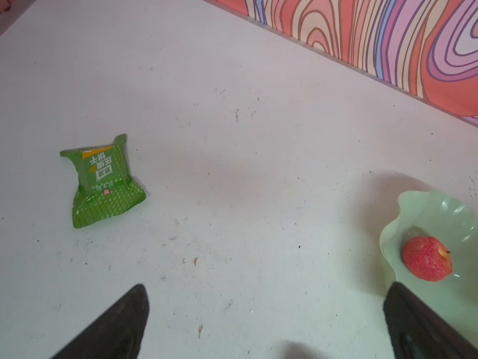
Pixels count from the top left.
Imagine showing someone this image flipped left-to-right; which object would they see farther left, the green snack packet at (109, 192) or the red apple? the red apple
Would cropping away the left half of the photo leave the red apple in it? yes
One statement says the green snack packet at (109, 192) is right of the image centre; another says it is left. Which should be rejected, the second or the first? the first
